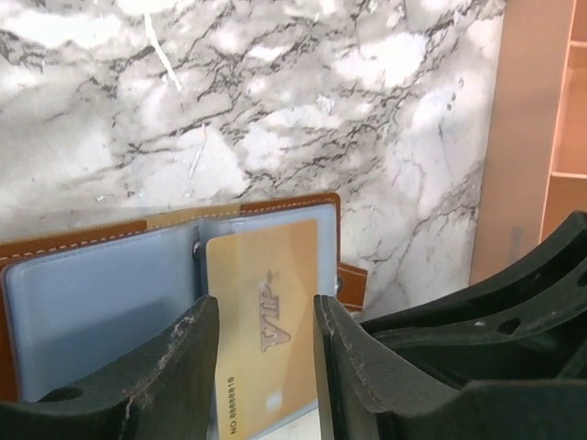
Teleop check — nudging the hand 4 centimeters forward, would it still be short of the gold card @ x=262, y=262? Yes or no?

no

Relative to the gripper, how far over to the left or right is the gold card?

0.3 centimeters to the left

